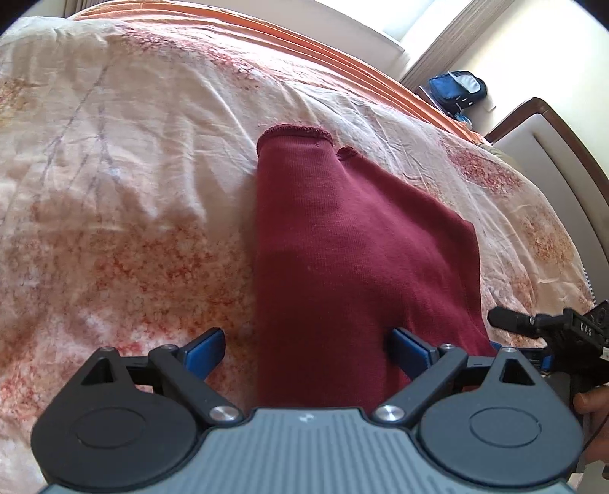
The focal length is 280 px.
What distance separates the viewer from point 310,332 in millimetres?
122

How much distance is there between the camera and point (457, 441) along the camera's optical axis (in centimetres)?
4.3

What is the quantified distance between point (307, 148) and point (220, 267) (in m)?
0.092

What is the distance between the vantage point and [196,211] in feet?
0.539

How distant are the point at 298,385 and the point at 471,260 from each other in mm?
202

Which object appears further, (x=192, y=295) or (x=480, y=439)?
(x=192, y=295)

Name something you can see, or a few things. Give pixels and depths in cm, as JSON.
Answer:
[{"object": "blue bag", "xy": [457, 89], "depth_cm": 159.5}, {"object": "dark red garment", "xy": [343, 243], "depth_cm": 14.3}, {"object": "cream bedspread", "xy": [133, 160], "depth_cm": 15.3}]

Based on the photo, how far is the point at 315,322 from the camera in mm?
123

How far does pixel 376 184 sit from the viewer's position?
0.210 meters

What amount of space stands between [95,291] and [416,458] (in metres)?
0.163

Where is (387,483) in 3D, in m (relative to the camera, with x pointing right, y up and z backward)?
(0.014, -0.039, -0.037)

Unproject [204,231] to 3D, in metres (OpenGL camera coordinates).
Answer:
(-0.062, 0.020, -0.164)

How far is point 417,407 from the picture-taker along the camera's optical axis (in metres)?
0.060

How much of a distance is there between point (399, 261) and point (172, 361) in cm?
13.3

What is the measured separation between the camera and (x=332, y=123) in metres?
0.276

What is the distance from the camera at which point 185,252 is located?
0.157m

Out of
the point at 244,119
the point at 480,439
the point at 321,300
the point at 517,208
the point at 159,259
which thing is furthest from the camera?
the point at 517,208

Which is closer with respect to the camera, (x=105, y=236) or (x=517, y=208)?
(x=105, y=236)
